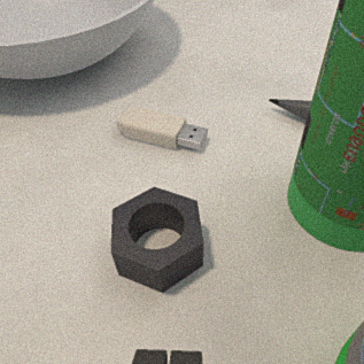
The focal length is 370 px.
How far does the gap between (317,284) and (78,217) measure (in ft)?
0.326

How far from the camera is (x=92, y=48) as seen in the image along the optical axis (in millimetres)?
196

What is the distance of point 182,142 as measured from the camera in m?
0.181

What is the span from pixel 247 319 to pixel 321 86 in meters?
0.082

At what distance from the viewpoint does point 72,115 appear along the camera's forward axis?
0.206 meters

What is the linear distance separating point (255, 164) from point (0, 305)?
120 millimetres

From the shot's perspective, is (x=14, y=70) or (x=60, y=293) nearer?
(x=60, y=293)

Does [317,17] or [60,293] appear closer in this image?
[60,293]

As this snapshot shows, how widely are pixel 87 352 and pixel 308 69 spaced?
0.653 ft

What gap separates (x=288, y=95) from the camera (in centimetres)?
21.2

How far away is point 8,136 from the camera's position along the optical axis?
0.643 ft

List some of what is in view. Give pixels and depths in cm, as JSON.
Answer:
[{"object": "plug", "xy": [160, 129], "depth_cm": 18.1}, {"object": "bowl", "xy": [26, 13], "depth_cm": 27.7}, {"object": "nut", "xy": [146, 220], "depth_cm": 14.7}]

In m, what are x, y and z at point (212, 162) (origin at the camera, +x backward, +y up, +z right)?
(-0.178, 0.009, 0.014)

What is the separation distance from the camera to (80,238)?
0.500 feet

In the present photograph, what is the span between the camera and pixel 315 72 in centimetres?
22.7

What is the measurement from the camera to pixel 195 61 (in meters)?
0.239

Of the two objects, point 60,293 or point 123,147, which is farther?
point 123,147

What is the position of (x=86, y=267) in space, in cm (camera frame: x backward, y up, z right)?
(-14.3, -3.2, -3.6)
